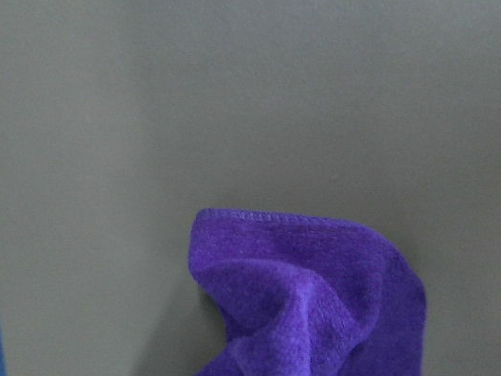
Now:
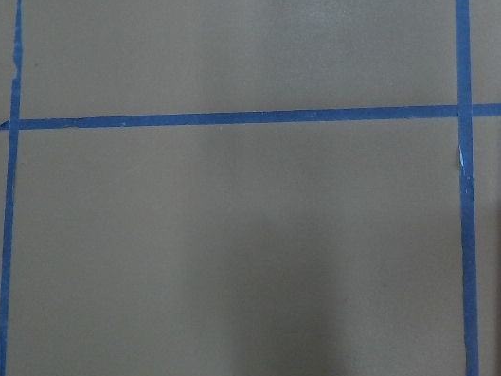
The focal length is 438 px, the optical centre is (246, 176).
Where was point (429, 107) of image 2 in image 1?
out of view
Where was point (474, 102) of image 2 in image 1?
out of view
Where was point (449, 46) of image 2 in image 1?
out of view
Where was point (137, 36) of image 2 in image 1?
out of view
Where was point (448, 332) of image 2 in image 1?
out of view
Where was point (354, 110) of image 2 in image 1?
out of view
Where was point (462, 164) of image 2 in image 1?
out of view
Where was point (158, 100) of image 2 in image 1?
out of view
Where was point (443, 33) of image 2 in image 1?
out of view
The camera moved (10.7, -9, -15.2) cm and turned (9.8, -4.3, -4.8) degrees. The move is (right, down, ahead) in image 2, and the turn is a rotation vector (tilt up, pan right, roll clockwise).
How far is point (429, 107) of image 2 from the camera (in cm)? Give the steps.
Match in image 1: out of view, so can't triangulate
Depth by eye ≈ 34.9 cm
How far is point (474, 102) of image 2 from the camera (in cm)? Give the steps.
Match in image 1: out of view, so can't triangulate
Depth by eye ≈ 34.3 cm
